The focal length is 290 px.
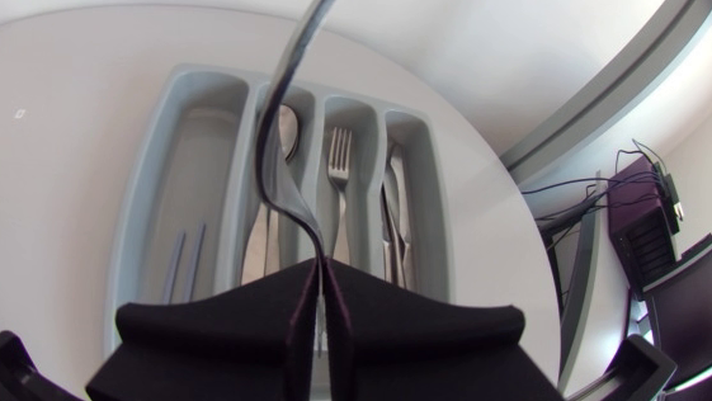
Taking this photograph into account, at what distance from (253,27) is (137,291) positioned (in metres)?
0.392

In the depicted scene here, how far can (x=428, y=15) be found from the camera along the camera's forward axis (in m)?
0.426

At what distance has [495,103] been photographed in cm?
62.9

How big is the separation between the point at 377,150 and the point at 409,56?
340 mm

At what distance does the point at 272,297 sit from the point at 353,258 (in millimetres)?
212

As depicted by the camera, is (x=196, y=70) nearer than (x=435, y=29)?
Yes

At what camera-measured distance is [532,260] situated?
38.5cm

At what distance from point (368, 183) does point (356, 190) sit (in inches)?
0.70

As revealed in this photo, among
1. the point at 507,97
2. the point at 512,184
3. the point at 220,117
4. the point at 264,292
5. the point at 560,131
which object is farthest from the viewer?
the point at 507,97

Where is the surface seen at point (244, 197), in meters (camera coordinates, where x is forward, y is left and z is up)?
(0.232, 0.094, 0.002)

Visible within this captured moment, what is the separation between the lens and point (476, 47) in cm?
48.5

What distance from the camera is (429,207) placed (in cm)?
29.1

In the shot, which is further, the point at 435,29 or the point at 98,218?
the point at 435,29

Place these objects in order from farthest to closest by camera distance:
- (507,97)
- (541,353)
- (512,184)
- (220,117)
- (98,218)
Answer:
(507,97) > (512,184) > (541,353) > (220,117) > (98,218)

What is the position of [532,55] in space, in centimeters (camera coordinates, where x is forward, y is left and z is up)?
(48.4, -39.5, 30.6)

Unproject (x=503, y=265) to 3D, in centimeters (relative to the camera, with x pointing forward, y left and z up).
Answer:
(35.3, -20.3, -9.0)

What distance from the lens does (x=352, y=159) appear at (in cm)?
31.0

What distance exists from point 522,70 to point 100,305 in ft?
2.614

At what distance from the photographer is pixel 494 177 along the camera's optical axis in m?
0.422

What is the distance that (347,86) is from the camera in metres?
0.377

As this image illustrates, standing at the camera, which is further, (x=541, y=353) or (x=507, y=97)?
(x=507, y=97)

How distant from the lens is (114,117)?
229 mm

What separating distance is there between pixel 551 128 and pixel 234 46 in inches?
19.53
